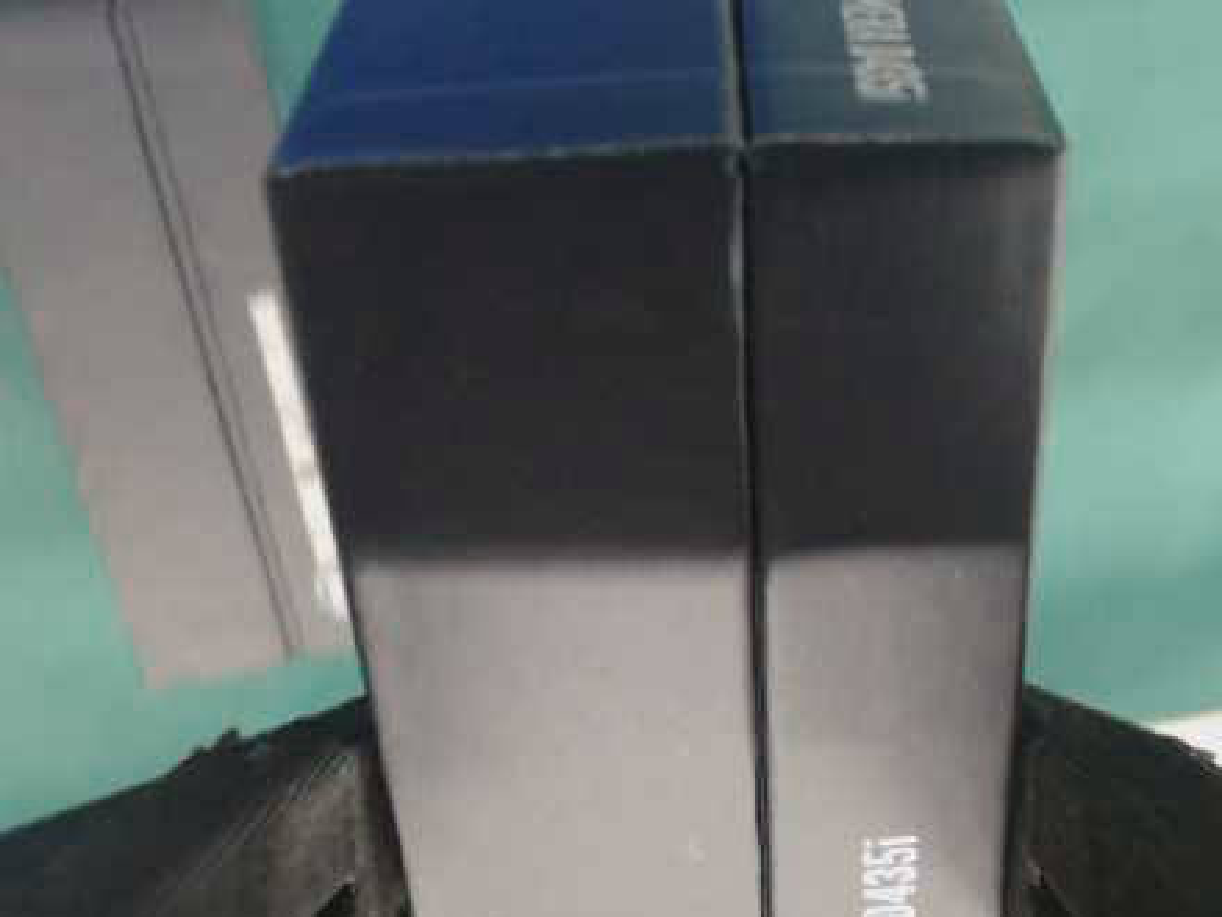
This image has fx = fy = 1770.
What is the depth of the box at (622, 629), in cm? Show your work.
True size ≈ 5.3 cm
Edge pixels: (356, 629), (1023, 629)
Size in pixels = 1023 − 356 = 667 px
Distance = focal length × true size / size in pixels = 1770 × 5.3 / 667 = 14.1 cm
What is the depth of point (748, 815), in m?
0.151
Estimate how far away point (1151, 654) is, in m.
0.548
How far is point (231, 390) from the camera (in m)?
0.346
